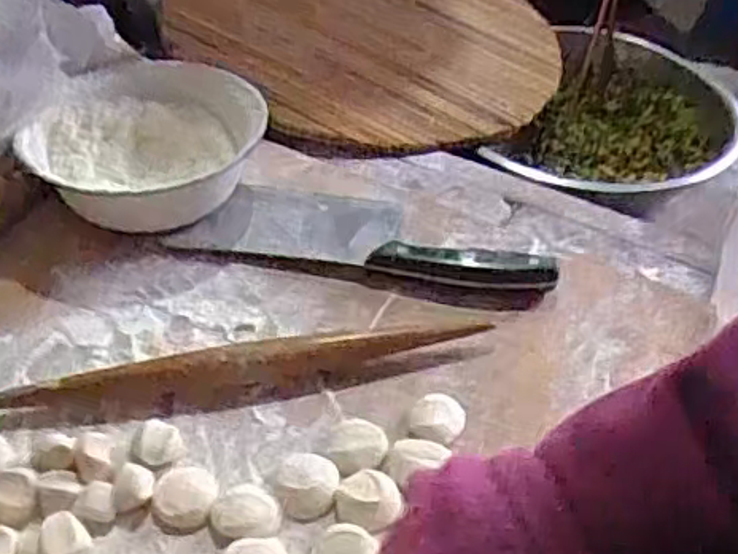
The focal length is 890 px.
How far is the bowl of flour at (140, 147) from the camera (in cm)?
67.5
